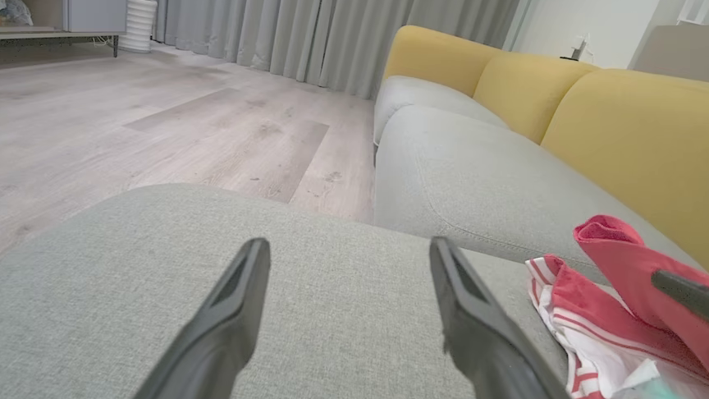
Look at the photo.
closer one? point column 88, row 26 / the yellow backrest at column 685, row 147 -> yellow backrest at column 685, row 147
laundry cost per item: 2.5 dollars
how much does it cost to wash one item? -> 2.5 dollars
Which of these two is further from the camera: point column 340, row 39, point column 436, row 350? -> point column 340, row 39
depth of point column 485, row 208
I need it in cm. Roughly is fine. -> 65
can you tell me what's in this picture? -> a gripper is held over a grey sofa seat with some red and white fabric on the right, in a room with a pale wood floor and grey curtains.
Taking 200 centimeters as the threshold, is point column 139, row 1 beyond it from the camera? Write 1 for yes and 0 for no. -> 1
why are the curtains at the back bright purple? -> they're not purple, they're grey
